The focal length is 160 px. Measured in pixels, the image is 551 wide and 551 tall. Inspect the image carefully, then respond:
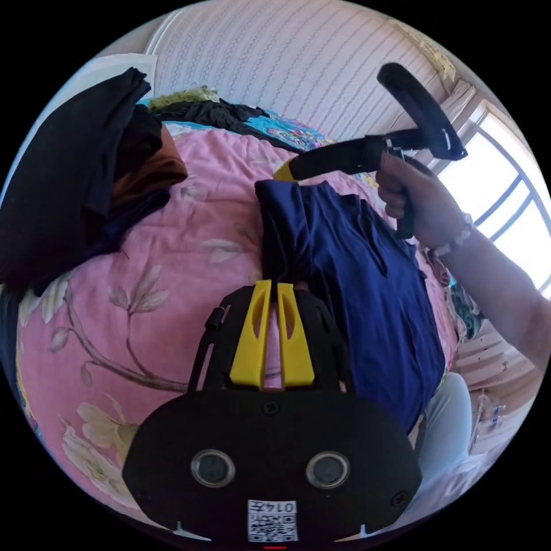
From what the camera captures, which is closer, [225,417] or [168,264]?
[225,417]

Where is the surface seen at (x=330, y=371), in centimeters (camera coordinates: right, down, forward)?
(2.3, 4.0, 6.2)

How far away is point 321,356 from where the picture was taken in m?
0.069

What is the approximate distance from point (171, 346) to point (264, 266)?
0.128 meters

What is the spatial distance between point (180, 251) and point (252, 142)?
0.448 m

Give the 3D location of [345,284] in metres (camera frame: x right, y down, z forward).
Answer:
(0.100, 0.006, 0.227)

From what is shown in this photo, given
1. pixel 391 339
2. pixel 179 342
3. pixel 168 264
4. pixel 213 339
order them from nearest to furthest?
pixel 213 339
pixel 179 342
pixel 168 264
pixel 391 339

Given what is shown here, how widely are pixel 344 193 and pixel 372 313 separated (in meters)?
0.358

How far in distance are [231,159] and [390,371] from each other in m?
0.479

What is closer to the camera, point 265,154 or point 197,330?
point 197,330

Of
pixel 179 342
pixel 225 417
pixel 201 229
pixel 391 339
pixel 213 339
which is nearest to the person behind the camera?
pixel 225 417

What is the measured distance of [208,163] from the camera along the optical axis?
235mm

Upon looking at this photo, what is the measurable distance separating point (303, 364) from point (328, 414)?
0.085 ft

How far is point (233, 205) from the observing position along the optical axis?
21.1cm

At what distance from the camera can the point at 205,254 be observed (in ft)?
0.530

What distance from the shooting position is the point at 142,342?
9.9 cm

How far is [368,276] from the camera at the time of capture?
26.0 centimetres

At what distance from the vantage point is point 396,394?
0.568 feet

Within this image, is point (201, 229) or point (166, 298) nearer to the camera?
point (166, 298)

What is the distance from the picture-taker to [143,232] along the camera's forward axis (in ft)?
0.476

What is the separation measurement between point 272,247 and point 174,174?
0.170 m

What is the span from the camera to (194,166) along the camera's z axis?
21.6cm

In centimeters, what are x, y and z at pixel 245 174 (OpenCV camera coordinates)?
(-6.2, -20.2, 26.4)
